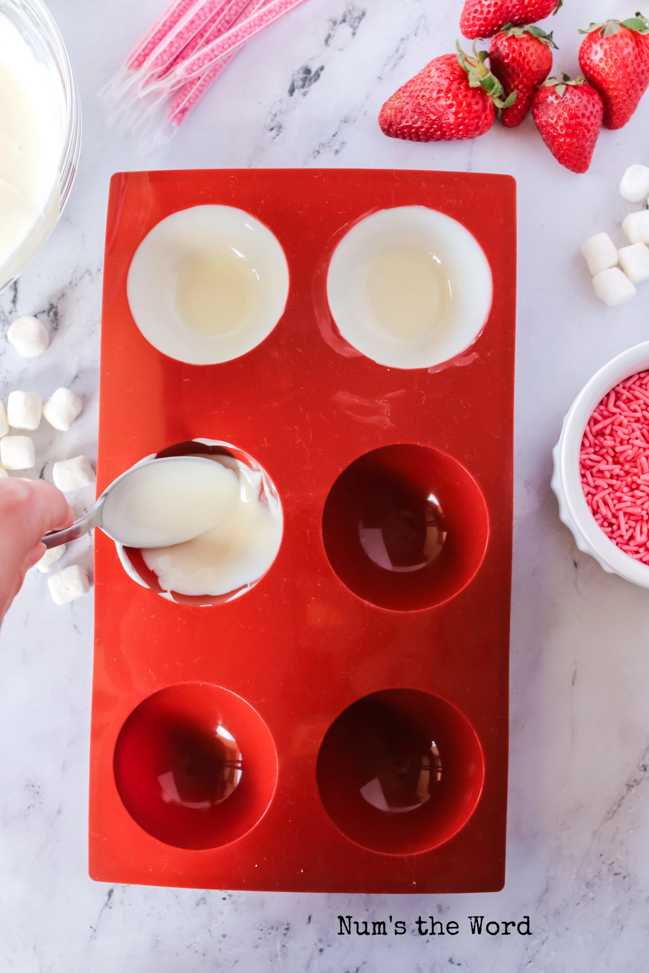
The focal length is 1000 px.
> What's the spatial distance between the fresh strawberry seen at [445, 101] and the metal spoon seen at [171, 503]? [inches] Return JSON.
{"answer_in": 7.8}
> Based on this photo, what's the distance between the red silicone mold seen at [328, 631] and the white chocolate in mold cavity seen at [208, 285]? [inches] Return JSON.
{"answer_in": 6.0}
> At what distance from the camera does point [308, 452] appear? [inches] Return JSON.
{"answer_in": 15.5}
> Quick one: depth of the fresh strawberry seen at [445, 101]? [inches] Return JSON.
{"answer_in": 16.1}
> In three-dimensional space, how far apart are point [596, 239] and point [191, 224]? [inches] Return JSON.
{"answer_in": 6.7}
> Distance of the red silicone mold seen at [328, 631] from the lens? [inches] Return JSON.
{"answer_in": 15.5}
